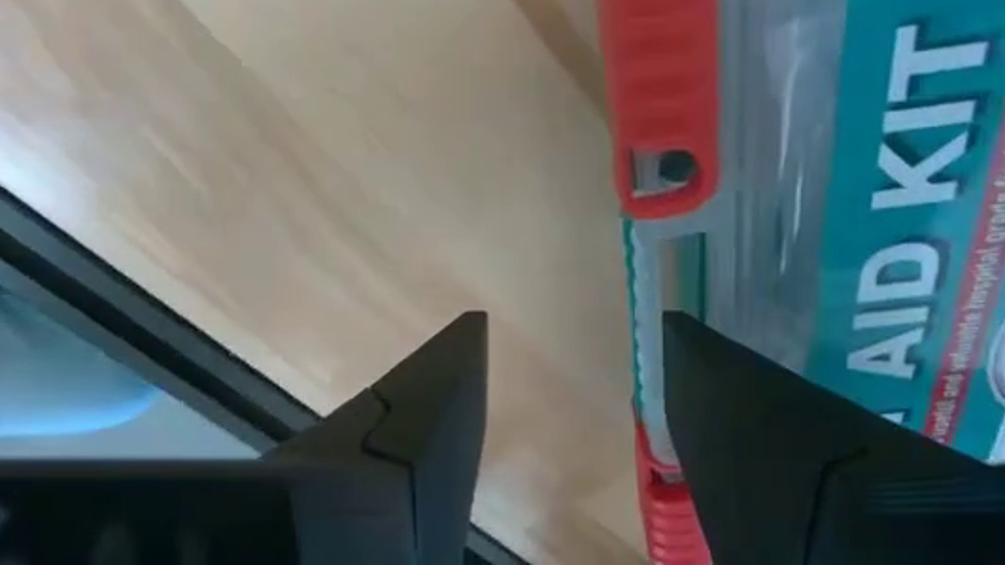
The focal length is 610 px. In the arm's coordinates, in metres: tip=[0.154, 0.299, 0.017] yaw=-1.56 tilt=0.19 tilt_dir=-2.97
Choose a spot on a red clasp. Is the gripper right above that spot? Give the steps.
Red clasp: at (654, 74)
Spot straight below the gripper: (557, 219)
Gap right in the picture ≈ 0.010 m
Gap up in the picture ≈ 0.044 m
Picture right, in the arm's axes = (cos(yaw), sin(yaw)) = (cos(-1.56), sin(-1.56)) = (0.011, -1.000)
Picture up, in the arm's axes = (-sin(yaw), cos(yaw)) = (1.000, 0.011)
Move = gap right × picture right + gap up × picture up = 0.010 × (0.011, -1.000) + 0.044 × (1.000, 0.011) = (0.044, -0.010) m
Goal = tip + move = (0.154, 0.299) + (0.044, -0.010) = (0.198, 0.289) m
Distance to move = √(0.044² + (-0.010)²) = 0.045 m
Lined up (within 0.02 m)? 0.045 ≥ 0.02, so no
